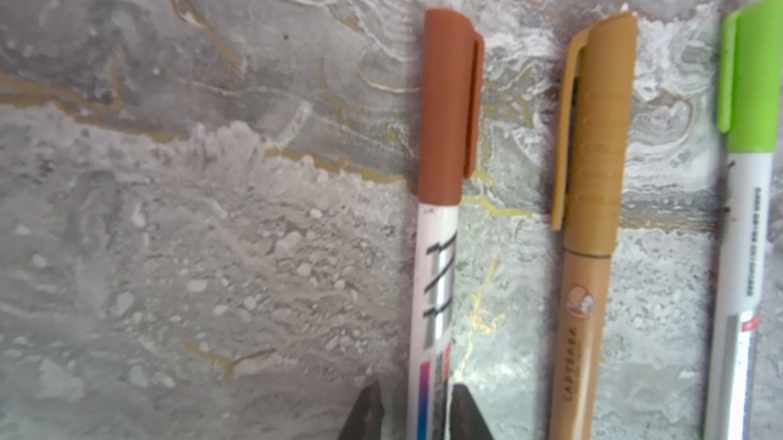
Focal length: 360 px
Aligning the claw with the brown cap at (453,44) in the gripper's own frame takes 10 millimetres right and 79 millimetres up.
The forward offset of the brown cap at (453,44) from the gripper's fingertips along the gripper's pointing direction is 28 millimetres.
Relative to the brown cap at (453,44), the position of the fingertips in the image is lower.
